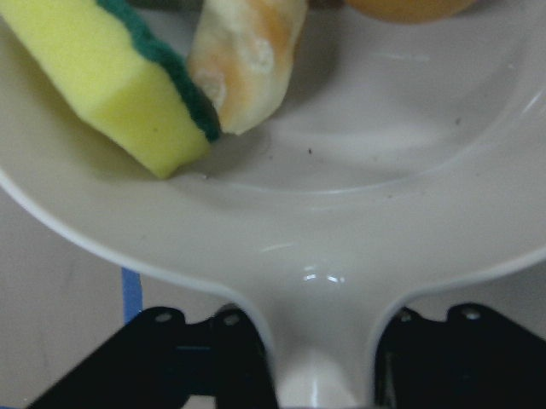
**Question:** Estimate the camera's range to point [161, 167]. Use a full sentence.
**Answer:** The estimated depth of point [161, 167] from the camera is 14.2 cm.

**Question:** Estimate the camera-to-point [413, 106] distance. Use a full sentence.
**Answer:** From where the picture was taken, point [413, 106] is about 15.7 cm away.

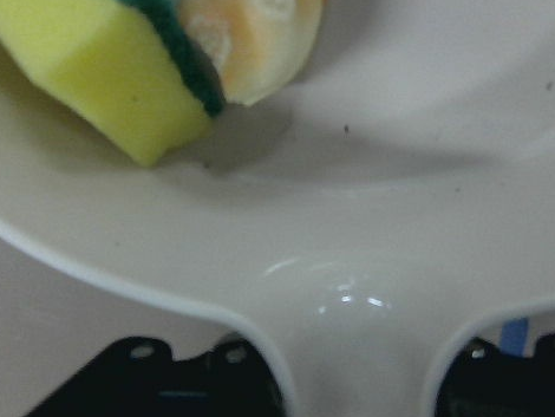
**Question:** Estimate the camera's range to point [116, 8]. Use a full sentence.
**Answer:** The estimated depth of point [116, 8] from the camera is 11.8 cm.

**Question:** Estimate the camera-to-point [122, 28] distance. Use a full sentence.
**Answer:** From where the picture was taken, point [122, 28] is about 12.1 cm away.

